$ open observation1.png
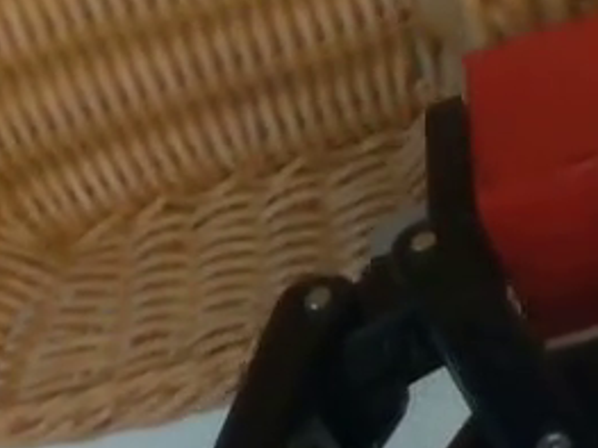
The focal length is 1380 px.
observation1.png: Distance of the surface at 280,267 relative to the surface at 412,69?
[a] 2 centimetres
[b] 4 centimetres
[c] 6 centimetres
[c] 6 centimetres

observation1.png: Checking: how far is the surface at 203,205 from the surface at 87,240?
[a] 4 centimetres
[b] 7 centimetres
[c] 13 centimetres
[a] 4 centimetres

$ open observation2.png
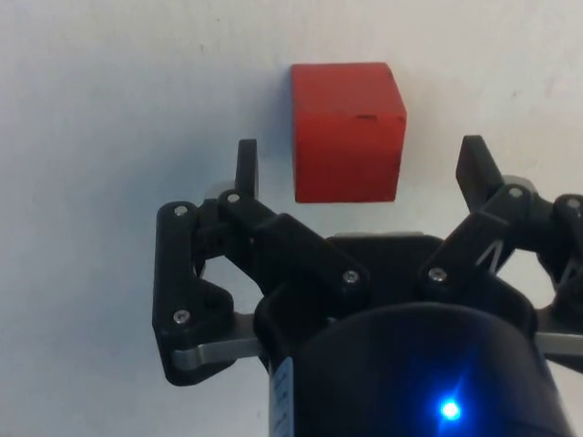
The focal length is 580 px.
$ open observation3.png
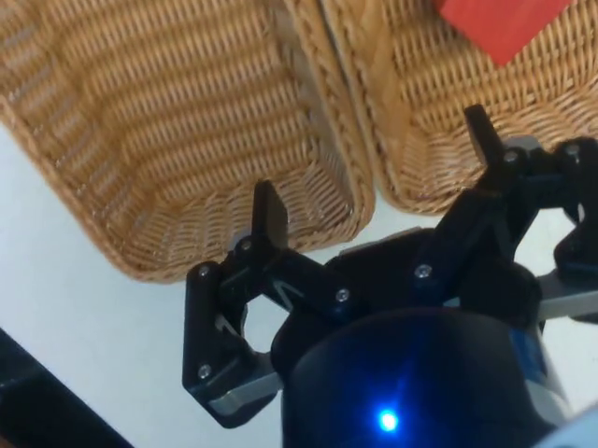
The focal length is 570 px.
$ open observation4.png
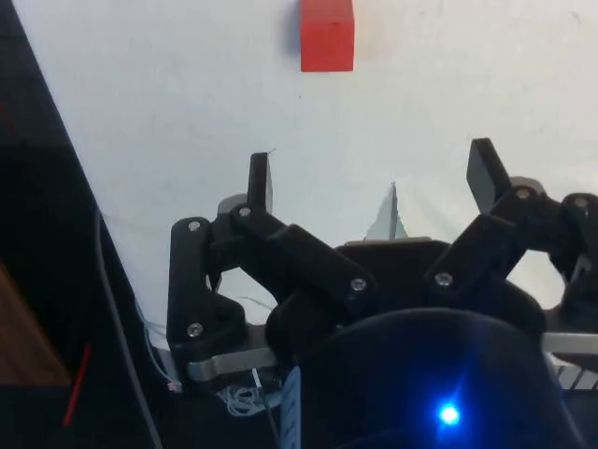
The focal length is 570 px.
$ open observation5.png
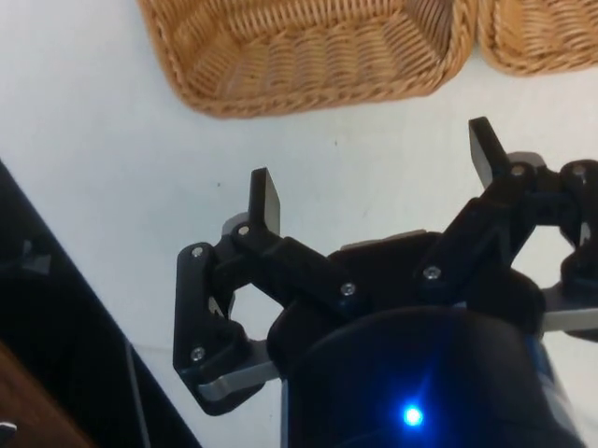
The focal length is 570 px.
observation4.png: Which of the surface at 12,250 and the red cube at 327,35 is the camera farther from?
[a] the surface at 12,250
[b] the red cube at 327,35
[a] the surface at 12,250

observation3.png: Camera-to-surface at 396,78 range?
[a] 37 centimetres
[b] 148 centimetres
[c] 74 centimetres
[a] 37 centimetres

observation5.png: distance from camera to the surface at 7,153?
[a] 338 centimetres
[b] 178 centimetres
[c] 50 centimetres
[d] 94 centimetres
[c] 50 centimetres

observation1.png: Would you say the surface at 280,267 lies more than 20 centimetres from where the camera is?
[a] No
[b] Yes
[b] Yes

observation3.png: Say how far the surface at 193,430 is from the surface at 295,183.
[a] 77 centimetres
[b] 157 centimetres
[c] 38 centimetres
[c] 38 centimetres

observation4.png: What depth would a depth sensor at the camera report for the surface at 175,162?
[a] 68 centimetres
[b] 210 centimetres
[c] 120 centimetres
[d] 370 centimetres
[a] 68 centimetres

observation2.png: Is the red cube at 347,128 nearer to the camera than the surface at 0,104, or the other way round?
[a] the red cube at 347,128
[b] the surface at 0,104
[a] the red cube at 347,128

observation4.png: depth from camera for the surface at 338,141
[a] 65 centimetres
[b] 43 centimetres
[a] 65 centimetres

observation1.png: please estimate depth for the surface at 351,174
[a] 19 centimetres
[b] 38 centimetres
[b] 38 centimetres

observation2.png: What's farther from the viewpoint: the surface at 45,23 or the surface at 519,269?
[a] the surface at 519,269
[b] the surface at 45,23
[a] the surface at 519,269

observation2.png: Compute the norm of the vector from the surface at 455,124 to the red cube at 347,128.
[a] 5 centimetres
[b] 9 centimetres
[b] 9 centimetres

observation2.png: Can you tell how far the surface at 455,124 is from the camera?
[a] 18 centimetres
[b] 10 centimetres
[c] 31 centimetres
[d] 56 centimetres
[c] 31 centimetres

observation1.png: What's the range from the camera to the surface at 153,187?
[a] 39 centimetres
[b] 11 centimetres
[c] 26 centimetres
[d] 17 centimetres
[a] 39 centimetres

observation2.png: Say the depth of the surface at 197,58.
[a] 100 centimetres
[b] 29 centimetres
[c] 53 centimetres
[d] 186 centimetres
[b] 29 centimetres

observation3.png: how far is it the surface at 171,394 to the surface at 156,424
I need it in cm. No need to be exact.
6 centimetres.

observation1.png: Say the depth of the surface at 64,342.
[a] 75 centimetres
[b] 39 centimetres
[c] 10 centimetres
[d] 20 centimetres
[b] 39 centimetres

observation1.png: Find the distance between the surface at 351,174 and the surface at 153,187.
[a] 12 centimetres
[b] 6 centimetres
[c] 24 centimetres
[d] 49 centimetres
[b] 6 centimetres

